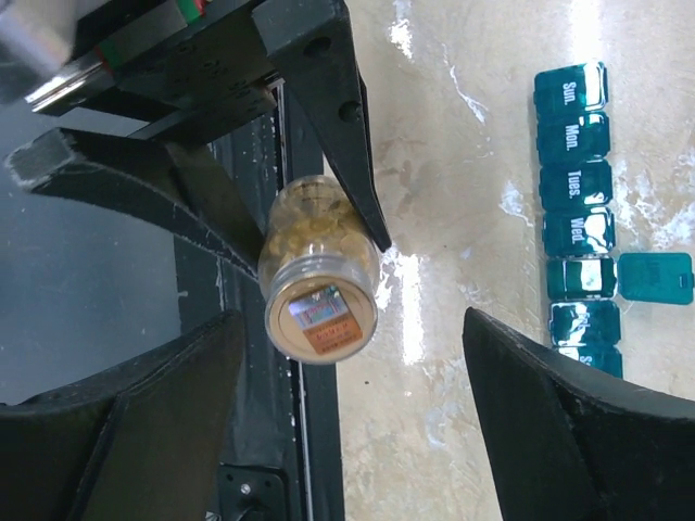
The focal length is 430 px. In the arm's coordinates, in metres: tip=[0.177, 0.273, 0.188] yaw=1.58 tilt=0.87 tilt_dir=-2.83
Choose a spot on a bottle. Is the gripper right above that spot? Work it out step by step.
Bottle: at (319, 257)
Spot straight below the gripper: (352, 318)
Gap right in the image ≈ -0.011 m
Gap up in the image ≈ 0.021 m
Image right, in the arm's axes = (cos(yaw), sin(yaw)) = (cos(1.58), sin(1.58)) = (-0.009, 1.000)
Image up, in the arm's axes = (-sin(yaw), cos(yaw)) = (-1.000, -0.009)
Move = gap right · image right + gap up · image up = -0.011 · (-0.009, 1.000) + 0.021 · (-1.000, -0.009) = (-0.021, -0.011) m
Goal = tip + move = (0.177, 0.273) + (-0.021, -0.011) = (0.156, 0.262) m
Length of the move = √((-0.021)² + (-0.011)²) = 0.024 m
Lined up (within 0.02 m)? 0.024 ≥ 0.02, so no
